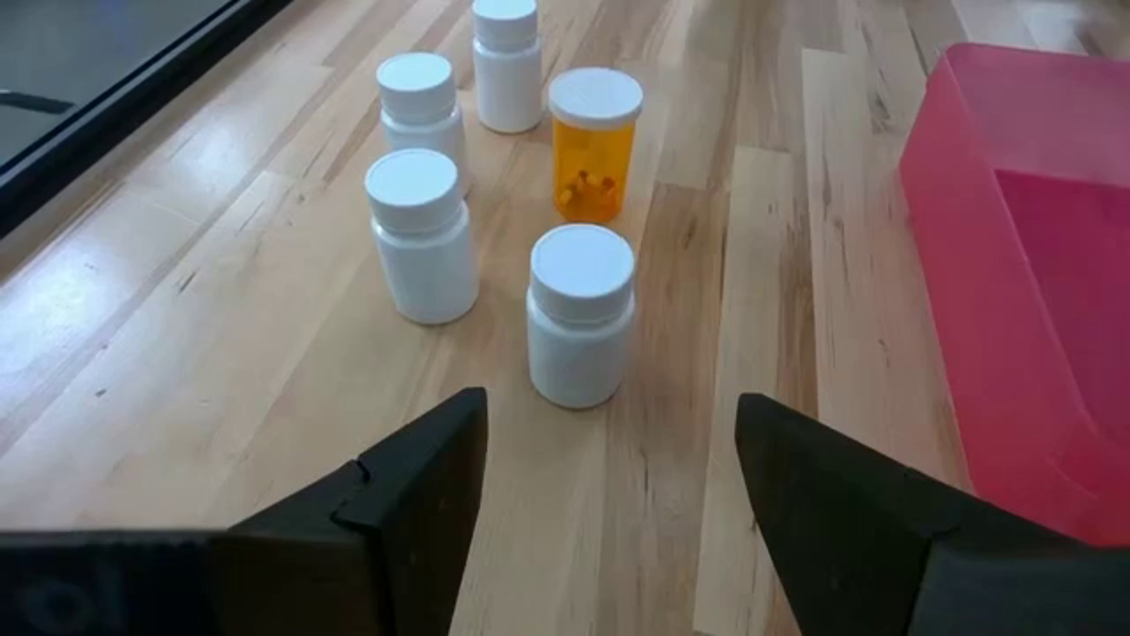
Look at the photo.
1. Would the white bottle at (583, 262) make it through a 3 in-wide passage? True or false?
true
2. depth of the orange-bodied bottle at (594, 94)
about 10 in
